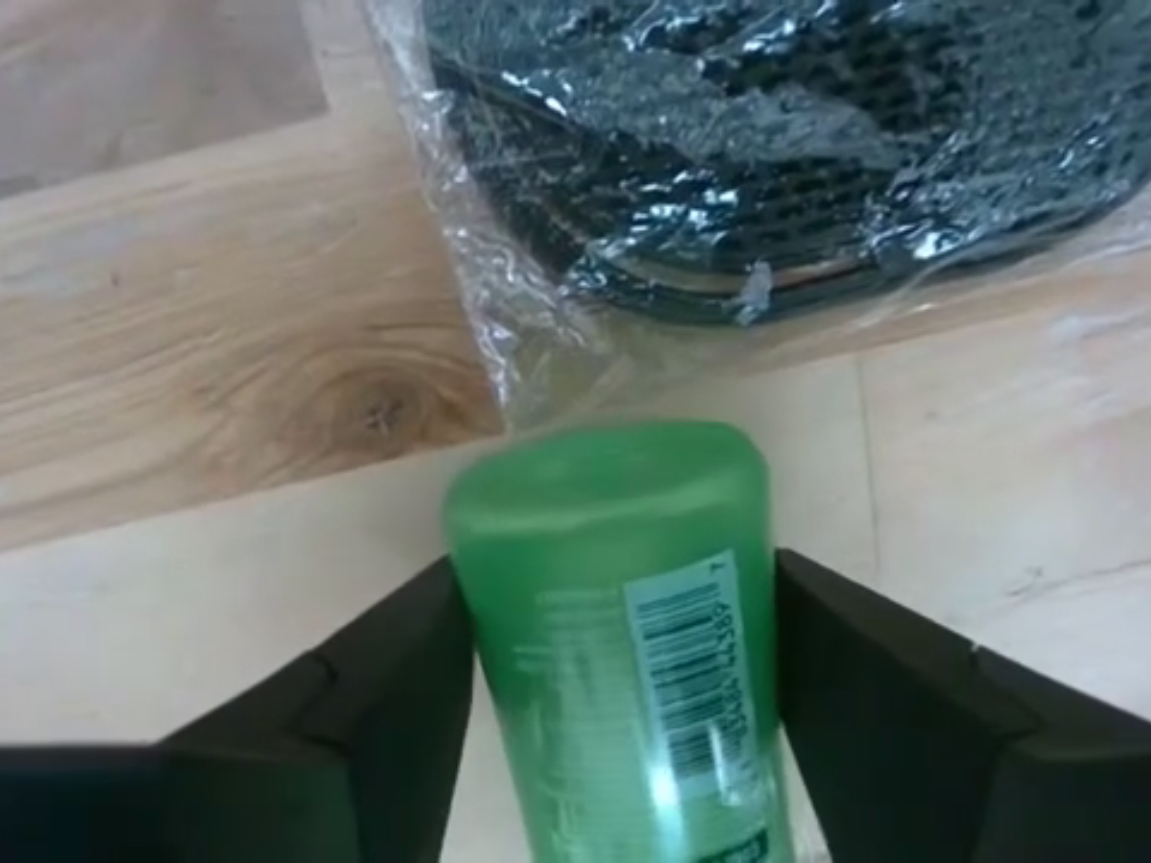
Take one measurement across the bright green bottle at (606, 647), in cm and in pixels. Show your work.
Physical size ≈ 3.5 cm
Endpoints: (481, 653), (776, 639)
Apparent size = √((776 - 481)² + (653 - 639)²) = 295 px
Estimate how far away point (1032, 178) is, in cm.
9.3
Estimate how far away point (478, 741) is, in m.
0.124
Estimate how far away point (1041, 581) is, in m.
0.119
